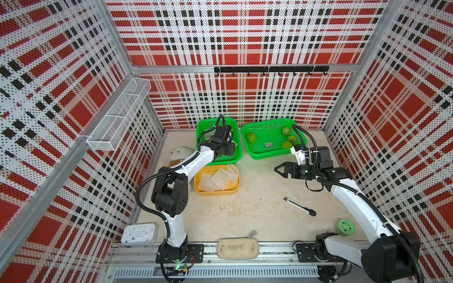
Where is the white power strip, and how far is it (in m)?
(146, 233), 0.768 m
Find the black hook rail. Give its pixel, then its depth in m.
(324, 69), 0.900 m
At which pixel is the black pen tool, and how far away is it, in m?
(305, 208), 0.868 m
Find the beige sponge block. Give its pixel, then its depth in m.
(231, 248), 0.726 m
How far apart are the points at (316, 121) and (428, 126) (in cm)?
64.7
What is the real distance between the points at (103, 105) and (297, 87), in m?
0.997
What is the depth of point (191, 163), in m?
0.565
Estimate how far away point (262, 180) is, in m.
0.996
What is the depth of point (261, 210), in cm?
87.2
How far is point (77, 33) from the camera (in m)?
0.625
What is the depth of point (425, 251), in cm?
61.6
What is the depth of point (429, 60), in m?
0.600
